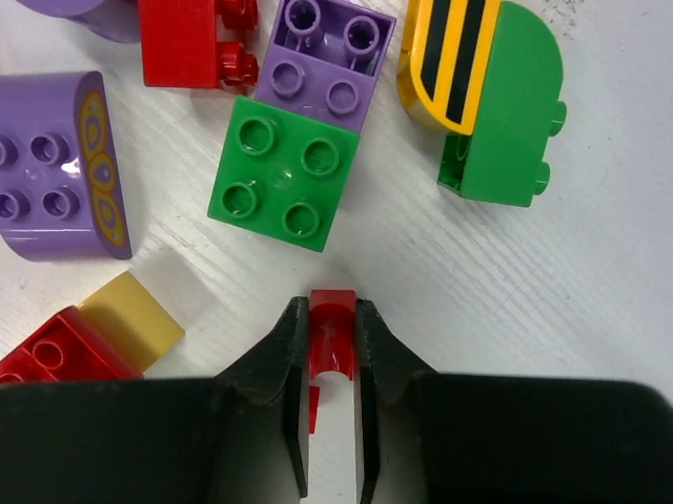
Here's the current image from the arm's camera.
Edge to edge, the green square brick @ [286, 162] spans 30 mm.
The real-world distance between the red lego @ [183, 53] and the purple brick @ [61, 204] is approximately 62 mm.
Weighing the purple brick @ [61, 204] against the red lego @ [183, 53] for camera distance, the nearer is the red lego.
